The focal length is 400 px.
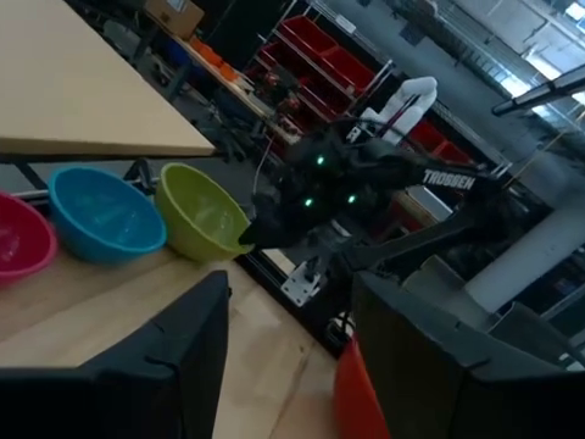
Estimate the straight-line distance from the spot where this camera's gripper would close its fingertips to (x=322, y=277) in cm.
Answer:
65.1

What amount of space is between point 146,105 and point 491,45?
3.81m

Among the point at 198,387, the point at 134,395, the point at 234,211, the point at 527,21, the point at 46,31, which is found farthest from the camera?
the point at 527,21

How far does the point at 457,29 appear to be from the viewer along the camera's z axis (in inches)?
149.08

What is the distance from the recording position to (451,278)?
505.7cm

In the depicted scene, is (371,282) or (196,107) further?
(196,107)

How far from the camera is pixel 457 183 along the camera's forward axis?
0.64 metres

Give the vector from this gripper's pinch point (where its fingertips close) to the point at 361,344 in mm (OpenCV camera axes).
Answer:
(16, 12, -9)

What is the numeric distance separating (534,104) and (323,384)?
367.9 cm

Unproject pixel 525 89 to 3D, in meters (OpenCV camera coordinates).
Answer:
(2.146, -1.200, 3.808)

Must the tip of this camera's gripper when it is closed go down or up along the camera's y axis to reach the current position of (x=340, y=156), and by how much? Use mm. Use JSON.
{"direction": "up", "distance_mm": 109}

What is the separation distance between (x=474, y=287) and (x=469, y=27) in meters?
2.86

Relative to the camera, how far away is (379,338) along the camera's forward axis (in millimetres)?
90

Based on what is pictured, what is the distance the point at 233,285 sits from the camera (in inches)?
25.79

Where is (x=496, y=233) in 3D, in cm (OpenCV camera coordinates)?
(33.4, 2.3, 67.5)

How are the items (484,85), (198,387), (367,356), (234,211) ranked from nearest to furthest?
1. (198,387)
2. (367,356)
3. (234,211)
4. (484,85)

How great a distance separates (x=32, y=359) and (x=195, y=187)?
395mm

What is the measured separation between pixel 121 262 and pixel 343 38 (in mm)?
3757

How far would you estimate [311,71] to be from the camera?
355.9 centimetres

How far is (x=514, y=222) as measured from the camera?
66.9 cm

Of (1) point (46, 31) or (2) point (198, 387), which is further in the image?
(1) point (46, 31)

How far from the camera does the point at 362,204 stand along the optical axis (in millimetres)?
604

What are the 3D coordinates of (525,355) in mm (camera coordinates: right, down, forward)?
(38, 22, 66)

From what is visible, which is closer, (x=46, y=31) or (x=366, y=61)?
(x=46, y=31)

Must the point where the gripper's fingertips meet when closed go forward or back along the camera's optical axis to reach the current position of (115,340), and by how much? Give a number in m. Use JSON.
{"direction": "forward", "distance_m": 0.301}

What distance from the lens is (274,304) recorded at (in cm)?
70.2

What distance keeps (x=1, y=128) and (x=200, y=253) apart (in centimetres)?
31.0
